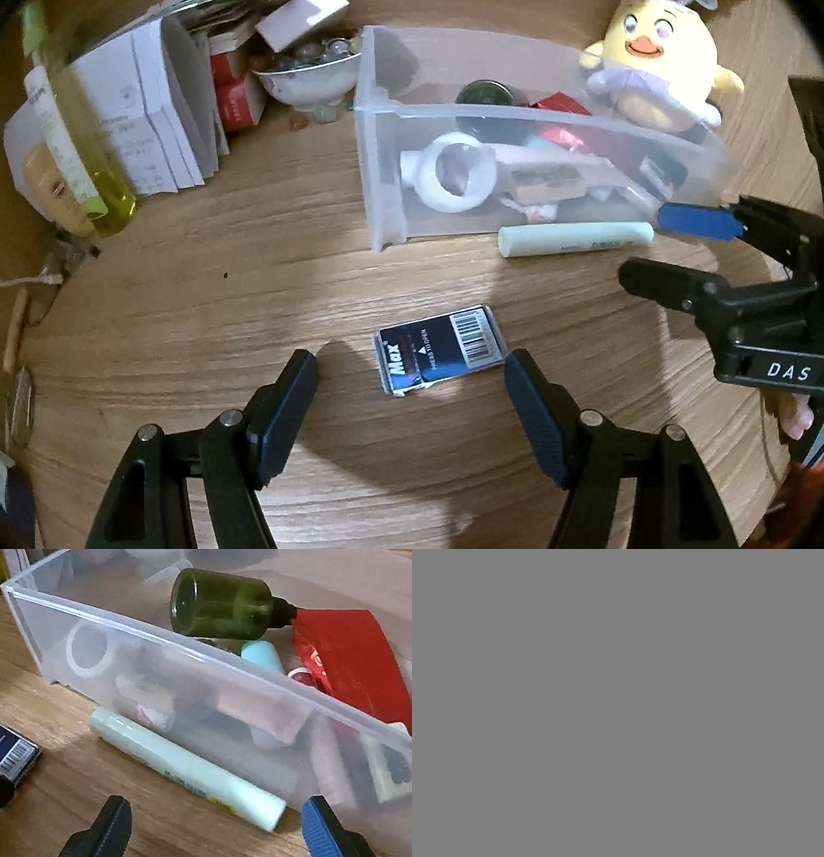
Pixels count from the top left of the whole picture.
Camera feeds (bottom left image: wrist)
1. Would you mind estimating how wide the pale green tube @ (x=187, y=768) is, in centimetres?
~1.5 centimetres
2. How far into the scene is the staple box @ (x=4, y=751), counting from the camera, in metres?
~0.154 metres
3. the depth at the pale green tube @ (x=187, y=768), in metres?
~0.142 metres
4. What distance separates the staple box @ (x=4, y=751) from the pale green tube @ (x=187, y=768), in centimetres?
~10.7 centimetres
